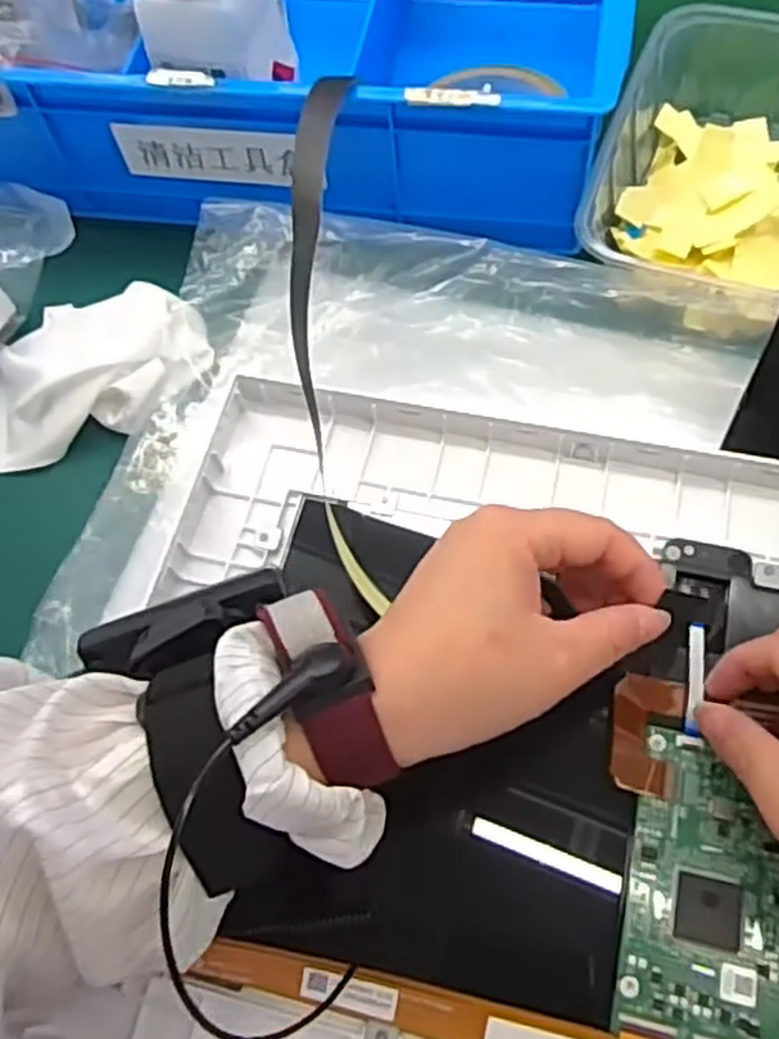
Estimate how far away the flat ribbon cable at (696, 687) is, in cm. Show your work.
Endpoints: (697, 624), (692, 737)
Real size ≈ 4.0 cm
Apparent size = √((697 - 692)² + (737 - 624)²) = 113 px
Focal length ≈ 860 px
Depth = focal length · real size / apparent size = 860 · 4.0 / 113 = 30.4 cm
